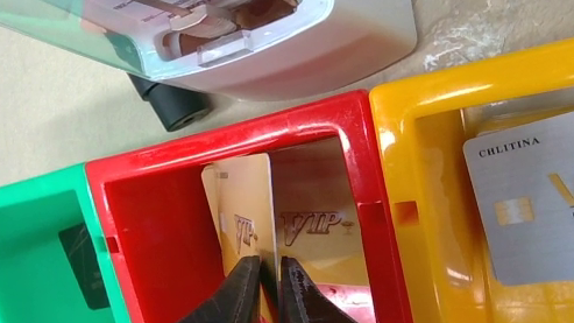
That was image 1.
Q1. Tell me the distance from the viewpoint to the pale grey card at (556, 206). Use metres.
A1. 0.146

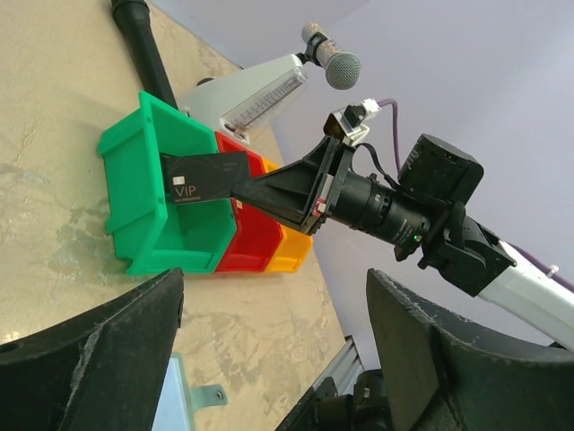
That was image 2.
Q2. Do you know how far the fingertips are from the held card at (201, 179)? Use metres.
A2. 0.239

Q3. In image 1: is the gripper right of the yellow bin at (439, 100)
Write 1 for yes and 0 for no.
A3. 0

